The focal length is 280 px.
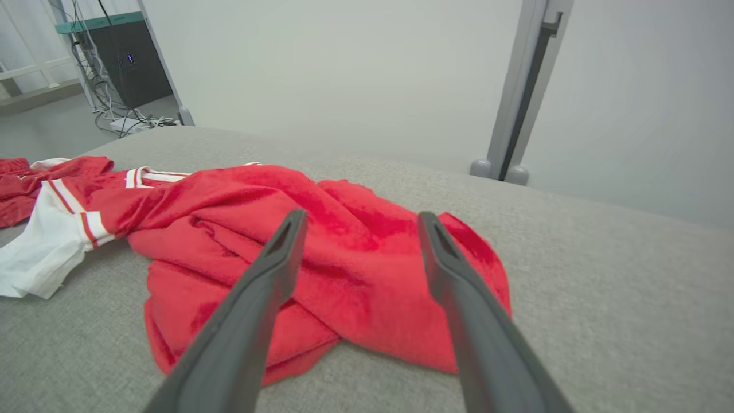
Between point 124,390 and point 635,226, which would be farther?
point 635,226

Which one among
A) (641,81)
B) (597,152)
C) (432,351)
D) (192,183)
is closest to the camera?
(432,351)

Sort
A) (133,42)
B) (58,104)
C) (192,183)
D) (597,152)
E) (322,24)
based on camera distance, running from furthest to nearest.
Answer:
1. (58,104)
2. (133,42)
3. (322,24)
4. (597,152)
5. (192,183)

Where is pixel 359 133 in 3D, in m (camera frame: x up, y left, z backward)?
(0.172, 0.015, -0.685)

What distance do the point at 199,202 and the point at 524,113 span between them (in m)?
0.541

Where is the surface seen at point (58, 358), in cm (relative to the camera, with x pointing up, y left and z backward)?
(-9.4, 18.6, -15.8)

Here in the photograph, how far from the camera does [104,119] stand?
1600 mm

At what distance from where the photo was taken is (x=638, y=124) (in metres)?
0.436

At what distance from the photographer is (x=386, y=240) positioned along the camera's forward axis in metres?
0.206

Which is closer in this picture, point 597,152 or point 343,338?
point 343,338

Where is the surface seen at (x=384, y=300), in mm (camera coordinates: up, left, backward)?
(-53, -10, -153)

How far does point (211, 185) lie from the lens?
215mm

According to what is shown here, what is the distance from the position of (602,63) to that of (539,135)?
0.451ft

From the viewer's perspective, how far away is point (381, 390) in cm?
14.1

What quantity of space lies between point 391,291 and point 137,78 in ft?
6.516

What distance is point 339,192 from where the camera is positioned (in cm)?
23.2

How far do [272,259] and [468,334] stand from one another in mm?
56

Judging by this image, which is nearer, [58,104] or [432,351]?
[432,351]

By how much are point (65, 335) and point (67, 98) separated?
2.282 metres

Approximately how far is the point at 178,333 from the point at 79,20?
1.843 m

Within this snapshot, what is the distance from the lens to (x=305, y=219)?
0.102m

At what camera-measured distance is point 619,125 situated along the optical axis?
0.449 m

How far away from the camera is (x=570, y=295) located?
0.183 meters
